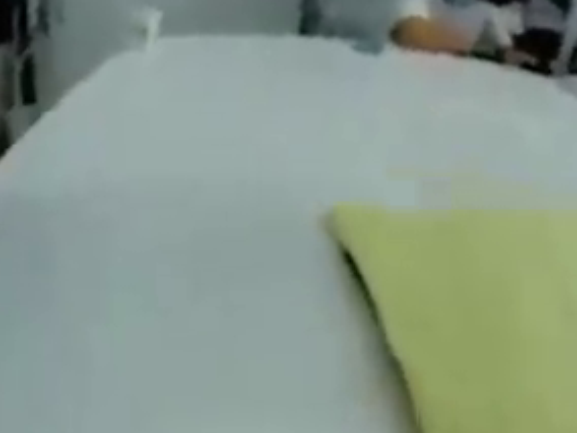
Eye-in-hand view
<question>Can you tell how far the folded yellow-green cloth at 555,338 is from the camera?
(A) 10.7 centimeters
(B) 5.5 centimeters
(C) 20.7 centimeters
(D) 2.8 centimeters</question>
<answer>C</answer>
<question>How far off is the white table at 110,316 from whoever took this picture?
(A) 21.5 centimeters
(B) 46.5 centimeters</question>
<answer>A</answer>
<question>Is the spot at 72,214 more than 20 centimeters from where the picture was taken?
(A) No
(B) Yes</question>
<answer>B</answer>
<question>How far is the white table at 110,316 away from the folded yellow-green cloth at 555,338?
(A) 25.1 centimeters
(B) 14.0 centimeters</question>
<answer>A</answer>
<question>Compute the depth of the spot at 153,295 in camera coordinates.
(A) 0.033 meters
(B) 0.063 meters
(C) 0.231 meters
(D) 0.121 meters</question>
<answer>C</answer>
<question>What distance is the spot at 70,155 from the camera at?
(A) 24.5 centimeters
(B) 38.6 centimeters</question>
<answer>B</answer>
